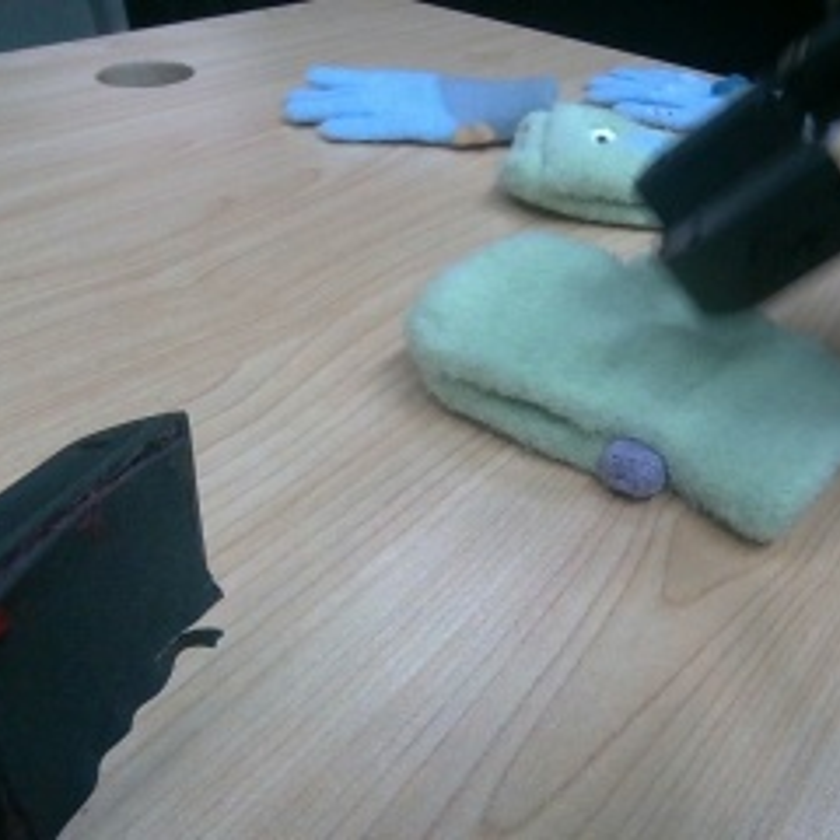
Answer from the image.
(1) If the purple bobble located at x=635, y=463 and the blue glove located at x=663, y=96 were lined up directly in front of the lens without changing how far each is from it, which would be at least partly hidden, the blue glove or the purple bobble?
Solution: the blue glove
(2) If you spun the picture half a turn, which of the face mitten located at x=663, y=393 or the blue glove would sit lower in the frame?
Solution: the blue glove
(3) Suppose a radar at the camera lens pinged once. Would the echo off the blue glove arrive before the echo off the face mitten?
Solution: no
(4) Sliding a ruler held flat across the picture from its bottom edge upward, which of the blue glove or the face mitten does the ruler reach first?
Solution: the face mitten
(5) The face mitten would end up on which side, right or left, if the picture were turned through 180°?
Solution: left
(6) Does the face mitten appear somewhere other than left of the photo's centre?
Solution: yes
